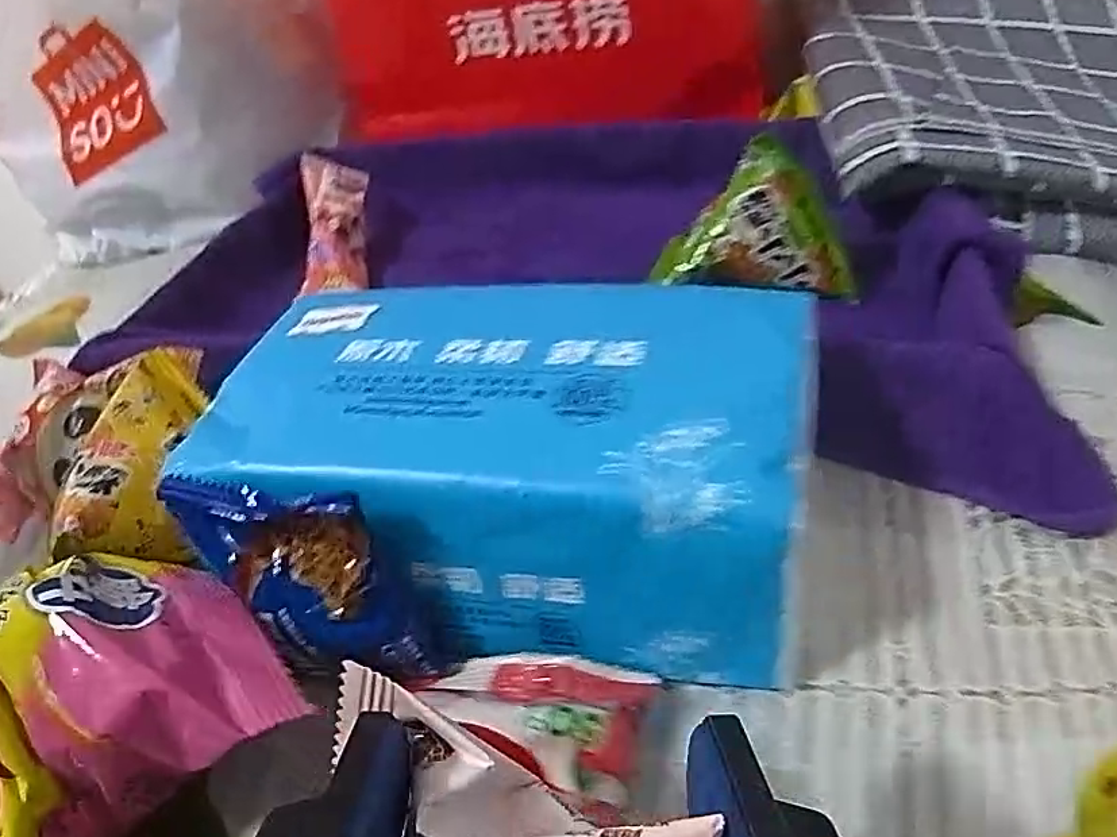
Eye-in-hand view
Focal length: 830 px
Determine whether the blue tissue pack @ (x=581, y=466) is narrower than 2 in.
No.
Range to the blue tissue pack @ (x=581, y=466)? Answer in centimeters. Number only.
16.6
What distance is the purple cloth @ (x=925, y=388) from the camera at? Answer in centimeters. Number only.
21.4
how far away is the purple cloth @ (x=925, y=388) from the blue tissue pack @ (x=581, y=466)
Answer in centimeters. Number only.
11.3
